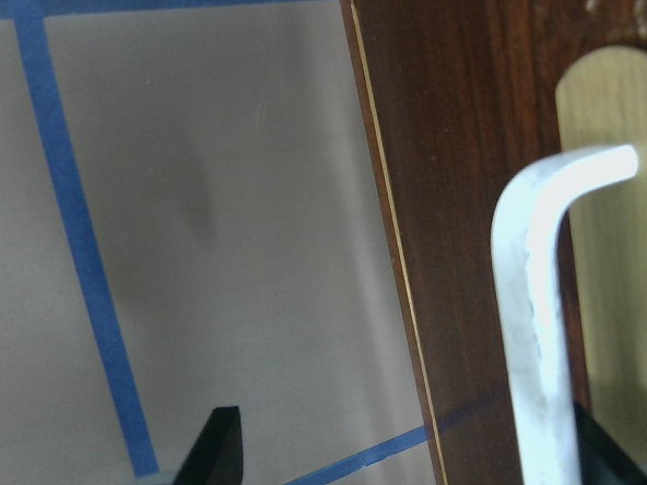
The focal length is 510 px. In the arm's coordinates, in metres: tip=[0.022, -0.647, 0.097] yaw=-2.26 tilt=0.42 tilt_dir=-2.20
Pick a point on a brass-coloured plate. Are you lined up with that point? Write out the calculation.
Brass-coloured plate: at (634, 243)
Where the gripper would land: (297, 334)
Gap right in the image: about 0.037 m
Gap up in the image: about 0.058 m
Image right, in the arm's axes = (cos(yaw), sin(yaw)) = (cos(-2.26), sin(-2.26)) = (-0.636, -0.772)
Image up, in the arm's axes = (-sin(yaw), cos(yaw)) = (0.772, -0.636)
Move = gap right * image right + gap up * image up = 0.037 * (-0.636, -0.772) + 0.058 * (0.772, -0.636) = (0.021, -0.065) m
Target = tip + move = (0.022, -0.647) + (0.021, -0.065) = (0.043, -0.712) m
Distance to move = sqrt(0.021^2 + (-0.065)^2) = 0.068 m
Lined up (within 0.02 m)? 0.068 >= 0.02, so no
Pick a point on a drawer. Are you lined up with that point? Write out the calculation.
Drawer: at (470, 243)
Where the gripper would land: (297, 334)
Gap right in the image: about 0.048 m
Gap up in the image: about 0.050 m
Image right, in the arm's axes = (cos(yaw), sin(yaw)) = (cos(-2.26), sin(-2.26)) = (-0.636, -0.772)
Image up, in the arm's axes = (-sin(yaw), cos(yaw)) = (0.772, -0.636)
Move = gap right * image right + gap up * image up = 0.048 * (-0.636, -0.772) + 0.050 * (0.772, -0.636) = (0.008, -0.069) m
Target = tip + move = (0.022, -0.647) + (0.008, -0.069) = (0.030, -0.716) m
Distance to move = sqrt(0.008^2 + (-0.069)^2) = 0.069 m
Lined up (within 0.02 m)? 0.069 >= 0.02, so no
